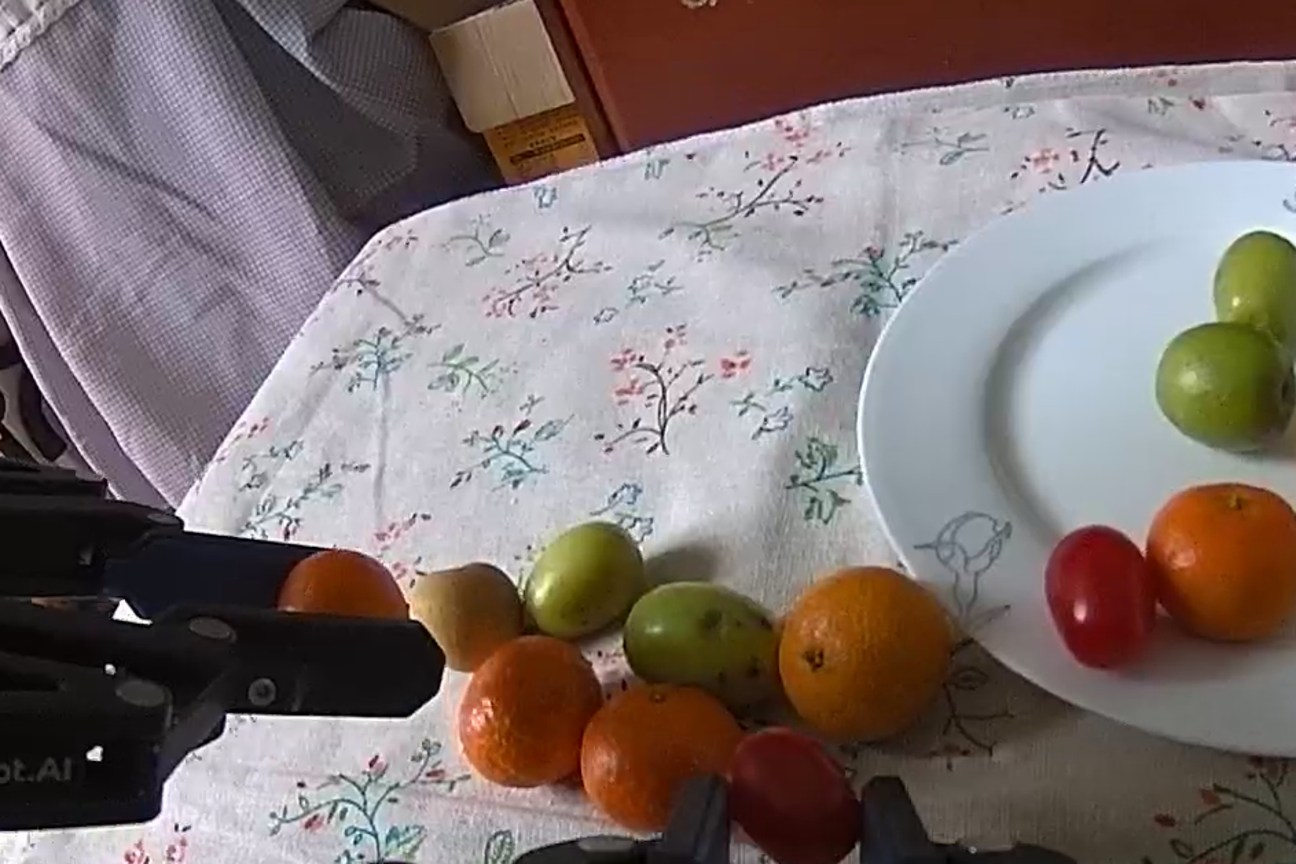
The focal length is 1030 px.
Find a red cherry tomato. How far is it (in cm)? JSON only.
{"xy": [793, 797], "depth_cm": 14.0}
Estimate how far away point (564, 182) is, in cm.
41.6
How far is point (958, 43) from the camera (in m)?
0.351
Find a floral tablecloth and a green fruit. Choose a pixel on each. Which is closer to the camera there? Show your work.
Floral tablecloth: at (597, 320), depth ≈ 34.7 cm
Green fruit: at (697, 644), depth ≈ 20.7 cm
Comparison: 20.7 < 34.7
Closer to the camera: green fruit
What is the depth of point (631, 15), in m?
0.365
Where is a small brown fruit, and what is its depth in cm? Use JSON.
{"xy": [470, 603], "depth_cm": 23.8}
